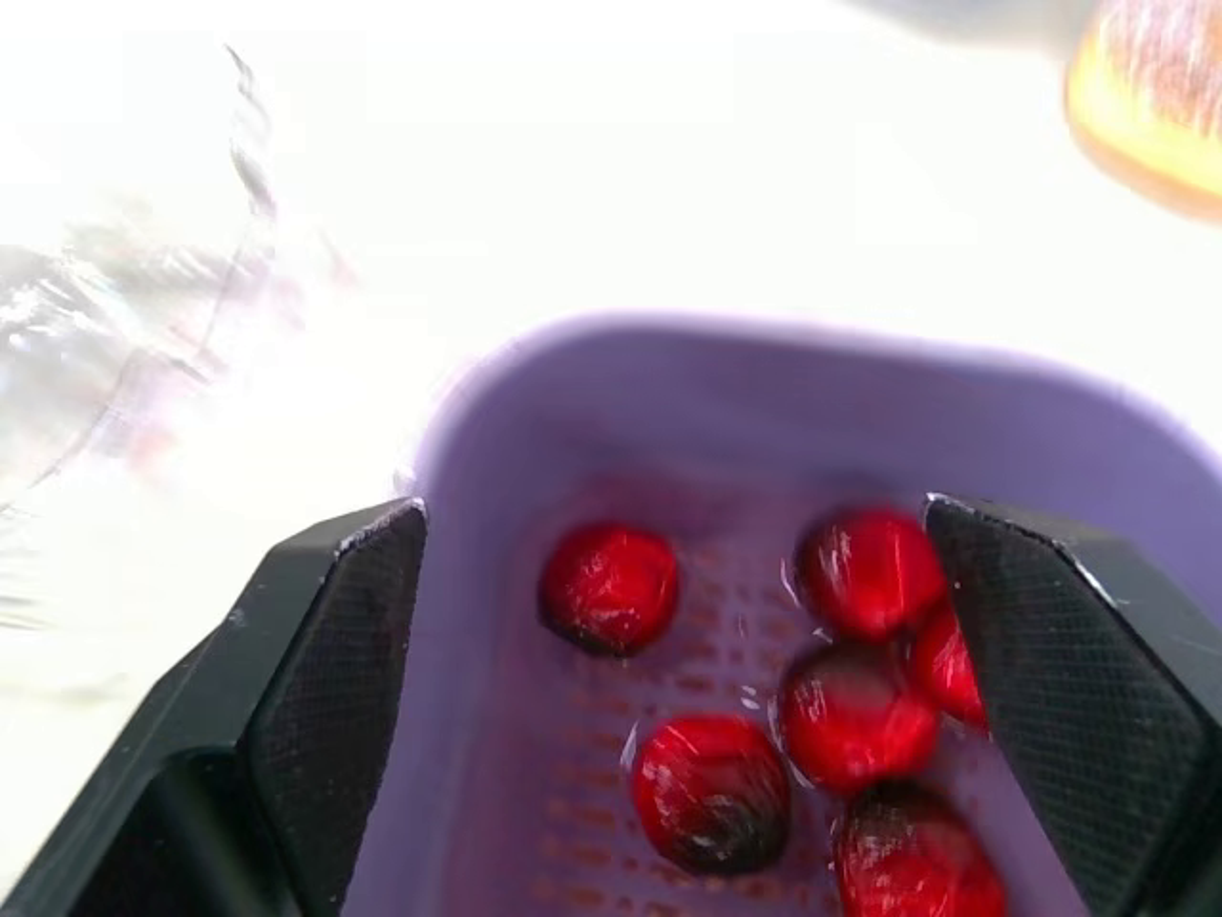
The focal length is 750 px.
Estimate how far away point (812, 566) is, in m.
0.168
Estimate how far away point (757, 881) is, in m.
0.153
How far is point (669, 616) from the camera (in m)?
0.173
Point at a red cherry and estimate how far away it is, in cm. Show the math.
Location: (711, 782)
Edge pixels: (632, 794), (789, 794)
Span in the image = 789 - 632 = 157 px
Real span: about 3.2 cm
Depth = focal length * real span / span in the image = 750 * 3.2 / 157 = 15.3 cm
